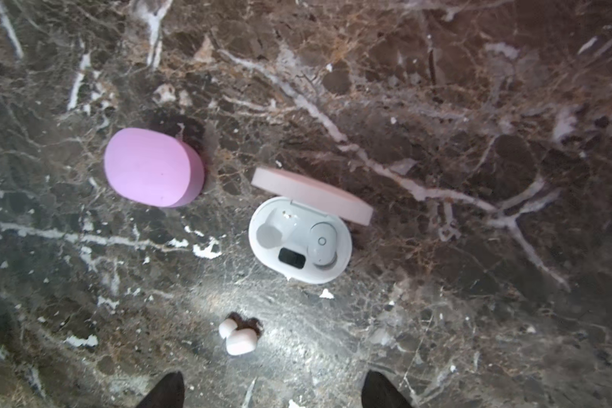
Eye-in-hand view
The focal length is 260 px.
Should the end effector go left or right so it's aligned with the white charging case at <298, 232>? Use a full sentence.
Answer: The white charging case at <298, 232> lies to the gripper's right.
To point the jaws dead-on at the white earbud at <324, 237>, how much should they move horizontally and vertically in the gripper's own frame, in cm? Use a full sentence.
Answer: The sideways and vertical offset from the gripper's axis to the white earbud at <324, 237> is 3.0 cm right and 2.7 cm up.
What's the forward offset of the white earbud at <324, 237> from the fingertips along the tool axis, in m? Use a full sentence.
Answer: To be level with the white earbud at <324, 237>, the gripper must still advance 0.061 m.
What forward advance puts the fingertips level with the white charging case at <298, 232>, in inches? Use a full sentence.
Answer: The approach depth from the fingertips to the white charging case at <298, 232> is about 2.8 in.
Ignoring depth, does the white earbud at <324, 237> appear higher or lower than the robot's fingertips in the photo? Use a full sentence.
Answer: In the photo, the white earbud at <324, 237> appears higher than the robot's fingertips.
